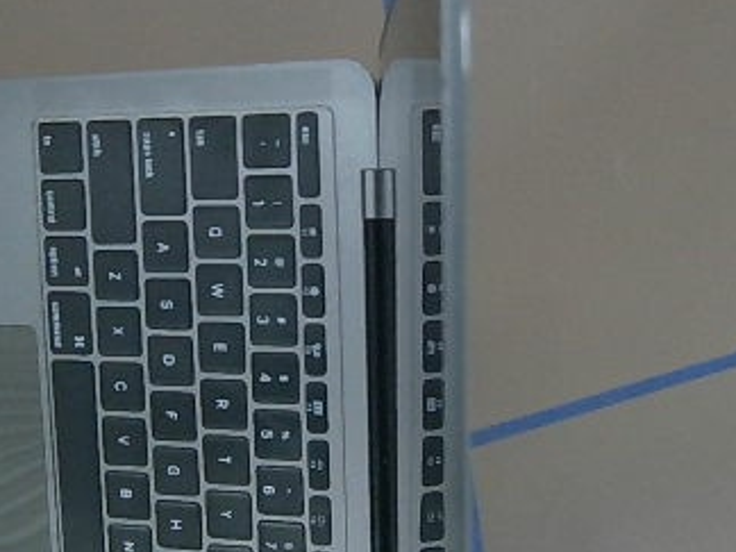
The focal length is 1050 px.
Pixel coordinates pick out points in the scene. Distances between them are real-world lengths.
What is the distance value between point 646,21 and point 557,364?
211mm

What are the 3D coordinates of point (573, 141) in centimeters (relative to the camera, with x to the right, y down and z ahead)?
(12.0, -7.8, 61.6)

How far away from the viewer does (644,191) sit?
0.635 metres

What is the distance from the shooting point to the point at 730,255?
661 mm

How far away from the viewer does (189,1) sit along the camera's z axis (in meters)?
0.530

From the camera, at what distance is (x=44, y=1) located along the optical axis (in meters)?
0.504

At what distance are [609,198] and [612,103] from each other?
56 mm

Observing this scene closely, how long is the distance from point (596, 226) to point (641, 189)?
3.9 cm

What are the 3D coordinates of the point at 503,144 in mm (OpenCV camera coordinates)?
(76, -74, 598)

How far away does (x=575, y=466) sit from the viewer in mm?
619

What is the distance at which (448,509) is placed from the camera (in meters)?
0.180

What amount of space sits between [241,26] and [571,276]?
235mm

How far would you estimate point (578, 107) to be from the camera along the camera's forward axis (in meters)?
0.617

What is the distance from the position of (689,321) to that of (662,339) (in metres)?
0.023

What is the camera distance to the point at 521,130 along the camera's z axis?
60.2 centimetres

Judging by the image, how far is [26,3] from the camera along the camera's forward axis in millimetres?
501

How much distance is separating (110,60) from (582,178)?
0.901ft

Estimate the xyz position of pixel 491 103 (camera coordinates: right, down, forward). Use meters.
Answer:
(0.069, -0.097, 0.595)
